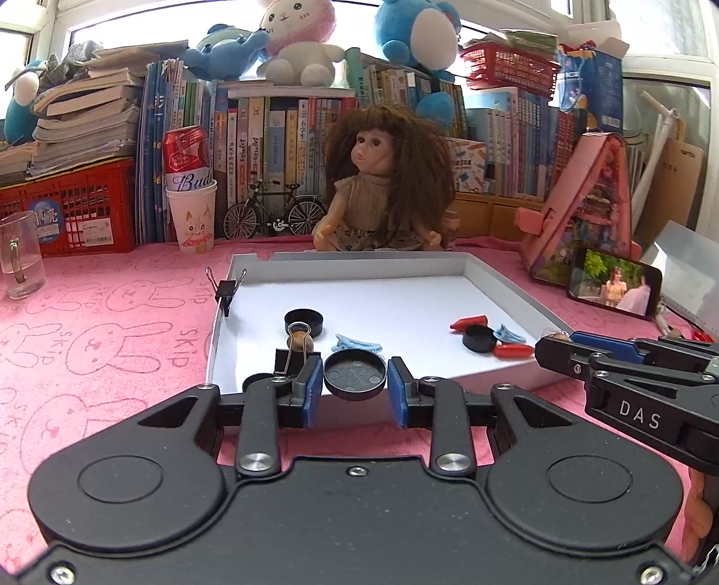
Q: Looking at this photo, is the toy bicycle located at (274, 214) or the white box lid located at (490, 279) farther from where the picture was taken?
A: the toy bicycle
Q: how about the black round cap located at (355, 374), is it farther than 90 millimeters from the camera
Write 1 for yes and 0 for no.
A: 1
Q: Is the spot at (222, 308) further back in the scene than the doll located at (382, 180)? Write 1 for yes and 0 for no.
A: 0
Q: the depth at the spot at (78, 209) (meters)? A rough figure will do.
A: 0.39 meters
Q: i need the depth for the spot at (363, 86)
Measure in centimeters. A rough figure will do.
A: 50 centimeters
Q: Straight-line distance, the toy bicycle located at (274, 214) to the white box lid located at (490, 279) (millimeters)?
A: 340 millimeters
